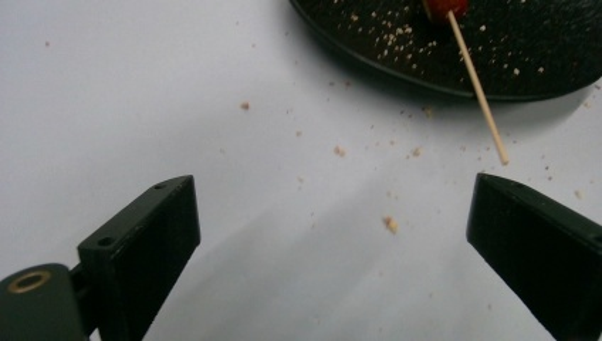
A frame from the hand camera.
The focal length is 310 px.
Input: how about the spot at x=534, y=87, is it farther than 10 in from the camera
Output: No.
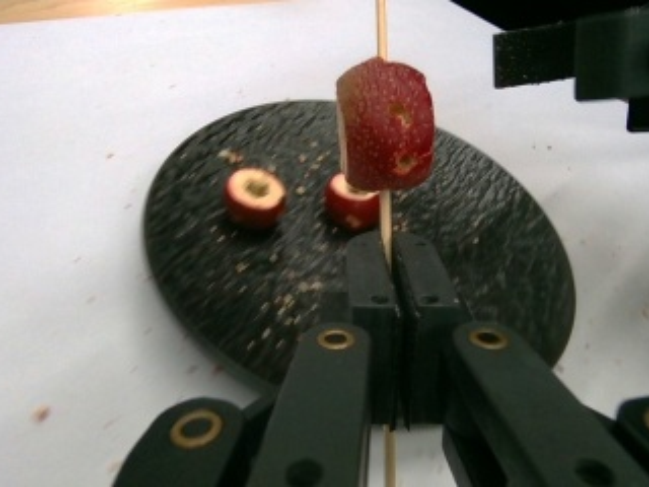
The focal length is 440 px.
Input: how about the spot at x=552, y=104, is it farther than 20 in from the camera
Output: No.
